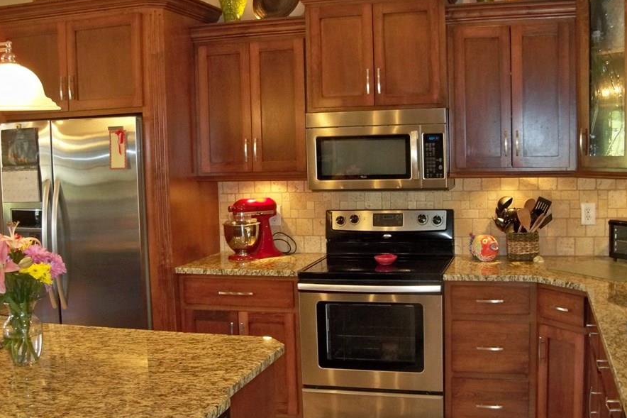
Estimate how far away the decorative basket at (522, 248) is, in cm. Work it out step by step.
Edge pixels: (505, 246), (539, 246)
Physical span: about 18.7 cm
Span in pixels = 539 - 505 = 34 px
Focal length: about 730 px
Depth = focal length * physical span / span in pixels = 730 * 18.7 / 34 = 401.5 cm
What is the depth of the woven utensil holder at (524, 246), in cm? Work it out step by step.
Edge pixels: (505, 246), (539, 246)
Physical span: about 18.7 cm
Span in pixels = 539 - 505 = 34 px
Depth = focal length * physical span / span in pixels = 730 * 18.7 / 34 = 401.5 cm
